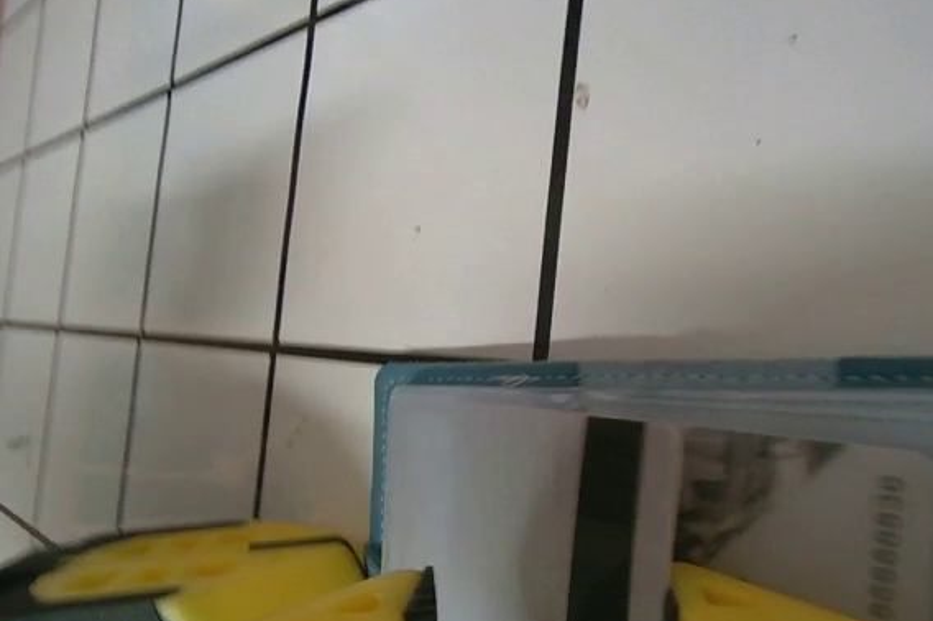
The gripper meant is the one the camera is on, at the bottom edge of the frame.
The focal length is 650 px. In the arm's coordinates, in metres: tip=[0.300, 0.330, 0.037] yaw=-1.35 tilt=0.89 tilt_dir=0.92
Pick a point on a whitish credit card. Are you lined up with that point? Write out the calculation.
Whitish credit card: pixel (493, 538)
Spot straight below the gripper: (552, 599)
Offset right in the picture ≈ -0.016 m
Offset up in the picture ≈ 0.008 m
Picture right, in the arm's axes = (cos(yaw), sin(yaw)) = (cos(-1.35), sin(-1.35)) = (0.219, -0.976)
Picture up, in the arm's axes = (-sin(yaw), cos(yaw)) = (0.976, 0.219)
Move = offset right × picture right + offset up × picture up = -0.016 × (0.219, -0.976) + 0.008 × (0.976, 0.219) = (0.004, 0.017) m
Goal = tip + move = (0.300, 0.330) + (0.004, 0.017) = (0.304, 0.347) m
Length of the move = √(0.004² + 0.017²) = 0.017 m
Lined up (within 0.02 m)? 0.017 < 0.02, so yes
